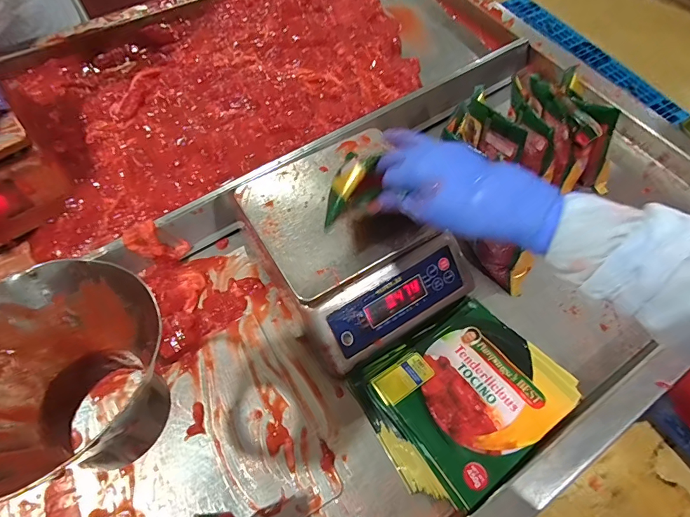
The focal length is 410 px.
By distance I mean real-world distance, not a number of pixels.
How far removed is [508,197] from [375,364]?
269mm

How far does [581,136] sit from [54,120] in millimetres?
822

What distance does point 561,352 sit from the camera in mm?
560

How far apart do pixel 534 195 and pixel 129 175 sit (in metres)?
0.584

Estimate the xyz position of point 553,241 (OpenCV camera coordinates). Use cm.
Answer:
(16.5, -1.3, 32.6)

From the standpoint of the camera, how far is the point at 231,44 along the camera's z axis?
2.560 ft

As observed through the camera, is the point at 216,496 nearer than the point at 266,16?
Yes

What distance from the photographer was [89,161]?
65.0 cm

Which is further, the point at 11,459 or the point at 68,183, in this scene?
the point at 68,183

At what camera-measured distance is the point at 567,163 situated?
2.024ft

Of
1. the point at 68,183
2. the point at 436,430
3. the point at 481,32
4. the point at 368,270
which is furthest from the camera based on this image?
the point at 481,32

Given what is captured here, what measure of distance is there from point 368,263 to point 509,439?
0.241m

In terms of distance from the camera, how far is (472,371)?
481 mm

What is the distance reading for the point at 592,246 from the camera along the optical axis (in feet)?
1.025

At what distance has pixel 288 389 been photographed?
1.670 ft

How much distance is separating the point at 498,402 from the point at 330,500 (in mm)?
213

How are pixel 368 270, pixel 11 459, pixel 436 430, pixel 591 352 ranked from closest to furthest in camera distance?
pixel 11 459, pixel 436 430, pixel 368 270, pixel 591 352

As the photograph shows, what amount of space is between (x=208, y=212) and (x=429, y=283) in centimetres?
33.0

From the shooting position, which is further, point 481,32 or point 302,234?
point 481,32

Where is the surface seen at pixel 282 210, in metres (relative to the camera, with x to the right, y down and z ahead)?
(-0.078, -0.060, 0.513)

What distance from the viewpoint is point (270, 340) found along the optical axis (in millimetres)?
542

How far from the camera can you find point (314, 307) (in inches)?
18.66

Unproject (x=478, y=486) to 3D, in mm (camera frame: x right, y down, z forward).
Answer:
(134, 228, 410)
